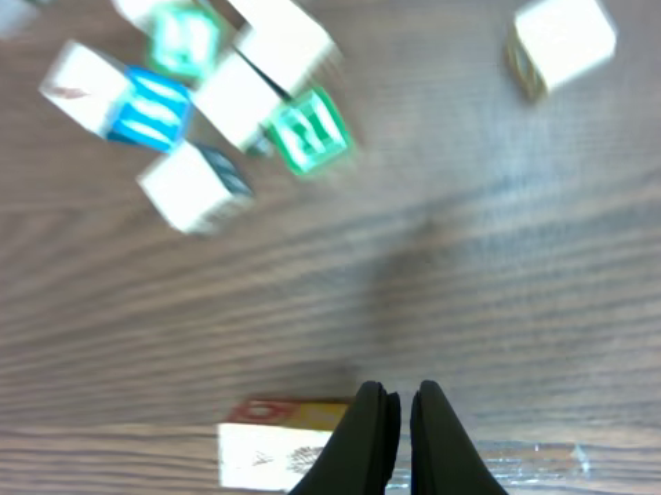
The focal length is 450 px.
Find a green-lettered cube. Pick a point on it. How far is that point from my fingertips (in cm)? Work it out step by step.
Where the fingertips would meet: pixel (386, 406), depth ≈ 9.5 cm
Green-lettered cube: pixel (308, 131), depth ≈ 19.1 cm
Forward = object depth - fingertip depth = 19.1 - 9.5 = 9.6 cm
Right of the fingertips ≈ -3.4 cm
Down from the fingertips ≈ -8.3 cm
Distance = √(forward² + right² + down²) = √(9.6² + (-3.4)² + (-8.3)²) = 13.1 cm
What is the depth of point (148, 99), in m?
0.199
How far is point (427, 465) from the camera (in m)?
0.063
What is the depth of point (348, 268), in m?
0.223
